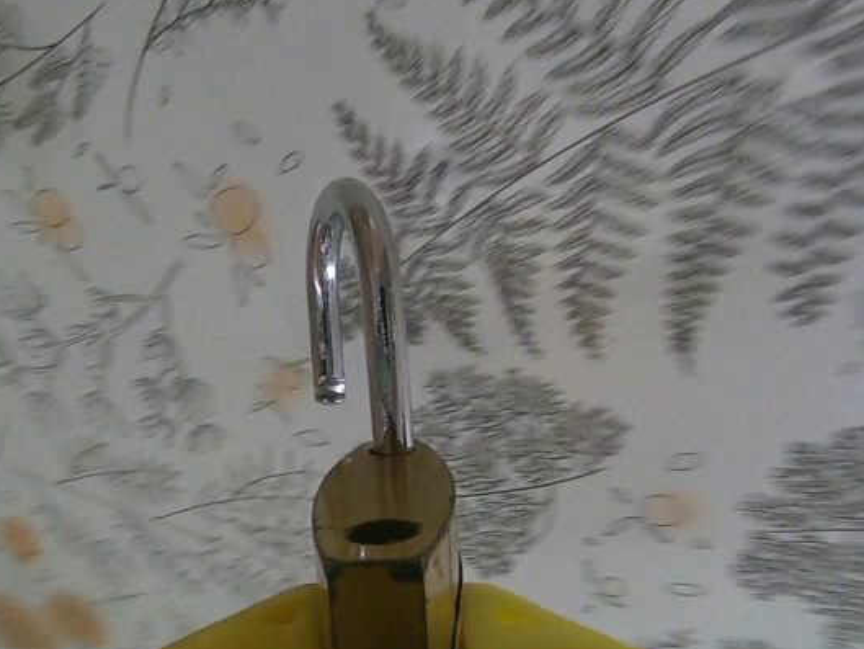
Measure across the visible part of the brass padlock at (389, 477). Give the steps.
True size ≈ 1.7 cm
Edge pixels: (322, 483), (449, 473)
Size in the image = sqrt((449 - 322)^2 + (483 - 473)^2) = 127 px
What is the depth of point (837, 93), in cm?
10.5
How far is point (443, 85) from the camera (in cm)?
12.5
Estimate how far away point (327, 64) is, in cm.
13.1
